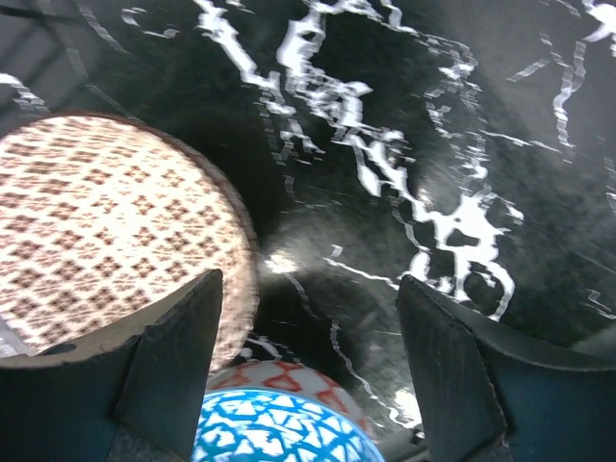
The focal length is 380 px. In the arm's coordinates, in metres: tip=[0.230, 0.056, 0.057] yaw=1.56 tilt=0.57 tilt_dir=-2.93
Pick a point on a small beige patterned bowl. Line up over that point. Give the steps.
Small beige patterned bowl: at (116, 214)
Where the gripper would land: (321, 242)
Error right in the picture: about -0.100 m
Error up in the picture: about 0.018 m
Picture right, in the arm's axes = (cos(yaw), sin(yaw)) = (cos(1.56), sin(1.56)) = (0.011, 1.000)
Picture up, in the arm's axes = (-sin(yaw), cos(yaw)) = (-1.000, 0.011)
Move = error right * picture right + error up * picture up = -0.100 * (0.011, 1.000) + 0.018 * (-1.000, 0.011) = (-0.019, -0.100) m
Target = tip + move = (0.230, 0.056) + (-0.019, -0.100) = (0.211, -0.044) m
Distance to move = sqrt((-0.019)^2 + (-0.100)^2) = 0.102 m
Lined up before moving (within 0.02 m)? 0.102 >= 0.02, so no
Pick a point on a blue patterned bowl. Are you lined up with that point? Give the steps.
Blue patterned bowl: at (246, 423)
Where the gripper would land: (321, 242)
Error right in the picture: about -0.045 m
Error up in the picture: about -0.114 m
Picture right, in the arm's axes = (cos(yaw), sin(yaw)) = (cos(1.56), sin(1.56)) = (0.011, 1.000)
Picture up, in the arm's axes = (-sin(yaw), cos(yaw)) = (-1.000, 0.011)
Move = error right * picture right + error up * picture up = -0.045 * (0.011, 1.000) + (-0.114) * (-1.000, 0.011) = (0.114, -0.046) m
Target = tip + move = (0.230, 0.056) + (0.114, -0.046) = (0.344, 0.010) m
Distance to move = sqrt(0.114^2 + (-0.046)^2) = 0.123 m
Lined up (within 0.02 m)? 0.123 >= 0.02, so no
